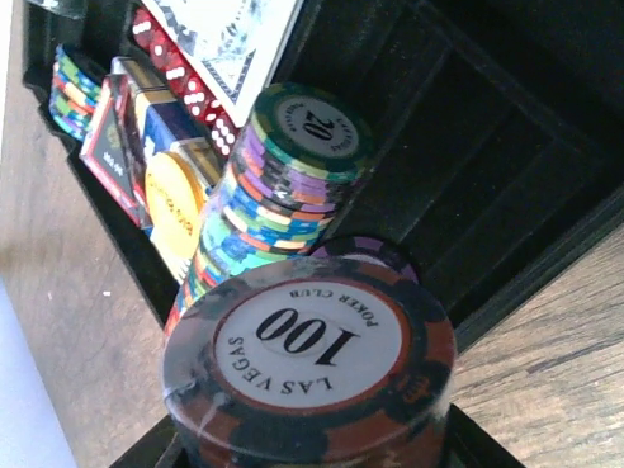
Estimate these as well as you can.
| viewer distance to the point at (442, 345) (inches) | 2.8 |
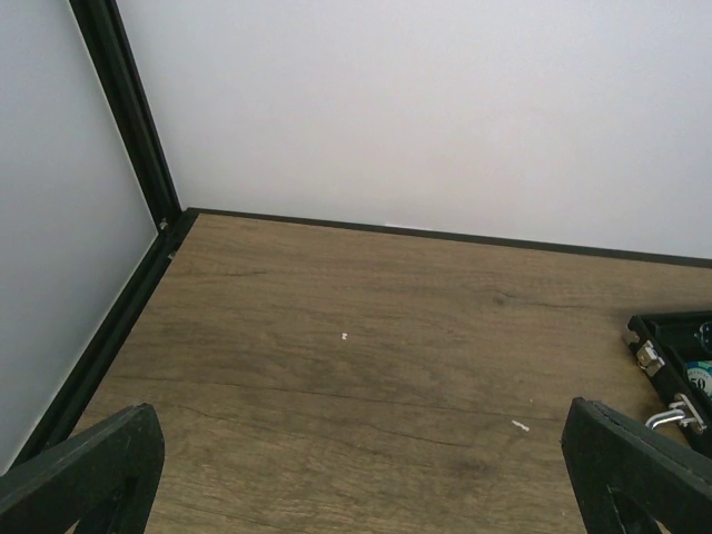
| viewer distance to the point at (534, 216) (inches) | 21.7 |
